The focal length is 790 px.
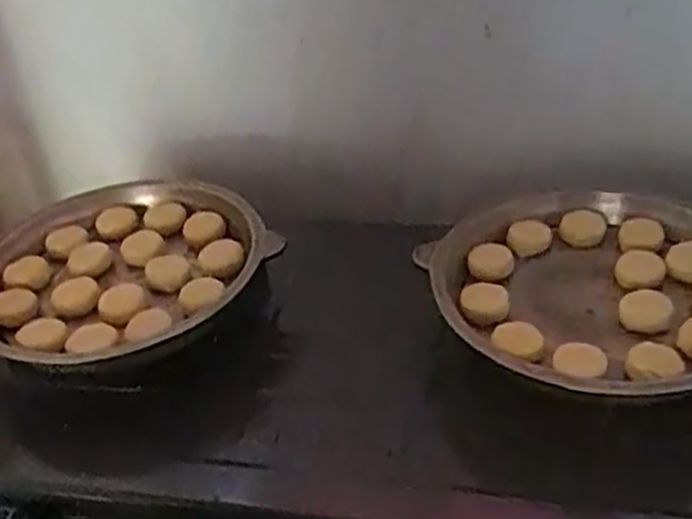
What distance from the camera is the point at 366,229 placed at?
783 millimetres

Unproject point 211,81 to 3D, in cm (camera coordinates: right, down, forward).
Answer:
(-18.9, -25.0, 111.2)

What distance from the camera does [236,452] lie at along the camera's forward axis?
0.610 metres

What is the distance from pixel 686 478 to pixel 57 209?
24.15 inches

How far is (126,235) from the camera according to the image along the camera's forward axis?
0.755 m

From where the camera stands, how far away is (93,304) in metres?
0.691

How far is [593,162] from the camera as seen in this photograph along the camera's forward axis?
85.4cm

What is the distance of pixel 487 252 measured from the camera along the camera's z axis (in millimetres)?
668

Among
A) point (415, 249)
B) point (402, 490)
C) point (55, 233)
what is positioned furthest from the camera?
point (55, 233)

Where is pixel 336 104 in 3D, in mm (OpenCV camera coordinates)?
(-11, -187, 951)

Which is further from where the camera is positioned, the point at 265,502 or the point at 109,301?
the point at 109,301

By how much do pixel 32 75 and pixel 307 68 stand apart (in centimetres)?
33.7

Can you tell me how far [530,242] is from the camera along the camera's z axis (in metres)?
0.685

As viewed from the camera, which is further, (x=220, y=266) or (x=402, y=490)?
(x=220, y=266)

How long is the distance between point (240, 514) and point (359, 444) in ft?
0.325

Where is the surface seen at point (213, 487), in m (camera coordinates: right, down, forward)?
(-0.097, 0.167, 0.580)

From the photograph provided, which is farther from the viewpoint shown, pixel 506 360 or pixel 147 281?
pixel 147 281

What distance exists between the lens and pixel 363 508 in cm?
55.1

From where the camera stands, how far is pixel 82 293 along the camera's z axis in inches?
27.57

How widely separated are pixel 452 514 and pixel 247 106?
695 mm

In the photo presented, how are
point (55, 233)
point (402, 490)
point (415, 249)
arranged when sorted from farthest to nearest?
point (55, 233) → point (415, 249) → point (402, 490)

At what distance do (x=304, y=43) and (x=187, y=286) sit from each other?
377 mm

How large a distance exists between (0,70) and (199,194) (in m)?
0.372
